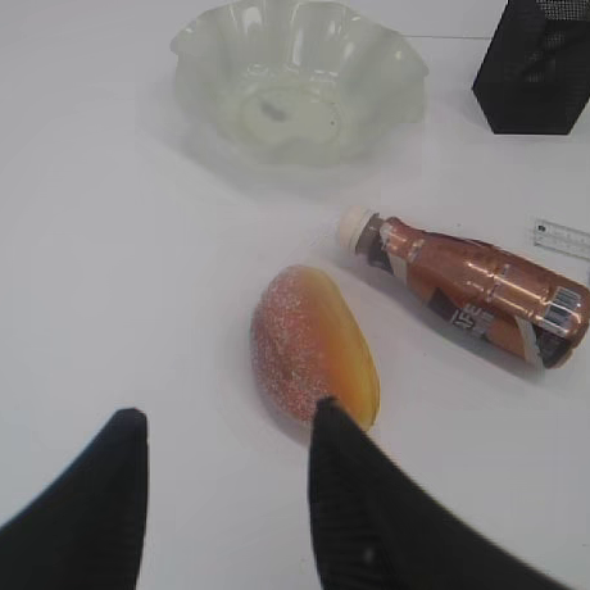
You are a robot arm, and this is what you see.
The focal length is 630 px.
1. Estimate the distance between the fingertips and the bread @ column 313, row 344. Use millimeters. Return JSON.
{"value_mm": 233}
